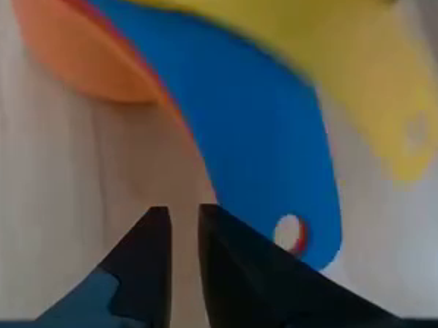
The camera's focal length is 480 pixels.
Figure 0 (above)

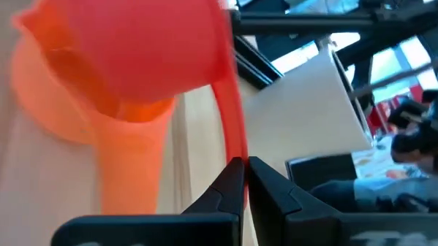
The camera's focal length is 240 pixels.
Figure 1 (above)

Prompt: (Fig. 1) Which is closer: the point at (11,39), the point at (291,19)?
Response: the point at (11,39)

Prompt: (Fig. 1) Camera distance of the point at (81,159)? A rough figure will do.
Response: about 150 millimetres

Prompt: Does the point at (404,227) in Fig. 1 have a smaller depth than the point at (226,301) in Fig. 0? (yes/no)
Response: yes

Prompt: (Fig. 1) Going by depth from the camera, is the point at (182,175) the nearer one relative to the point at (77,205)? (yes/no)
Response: no

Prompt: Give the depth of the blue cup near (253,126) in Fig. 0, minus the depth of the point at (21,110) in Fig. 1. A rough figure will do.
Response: -22 millimetres

